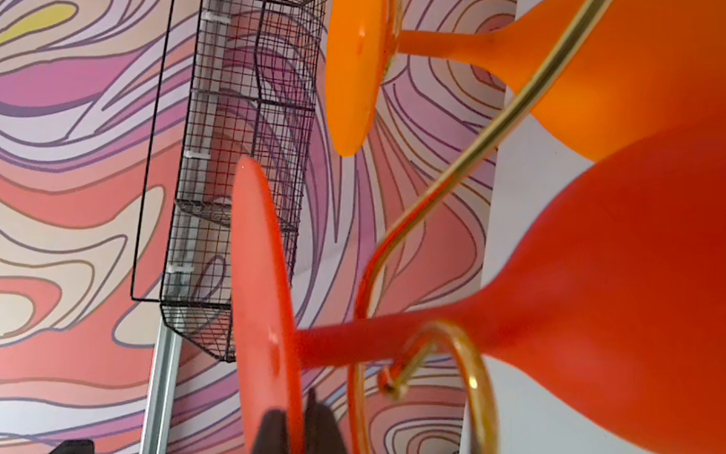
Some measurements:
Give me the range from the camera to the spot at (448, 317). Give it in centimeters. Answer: approximately 13.4 cm
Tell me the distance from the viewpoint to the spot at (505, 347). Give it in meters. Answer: approximately 0.136 m
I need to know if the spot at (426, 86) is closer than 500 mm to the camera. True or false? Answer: false
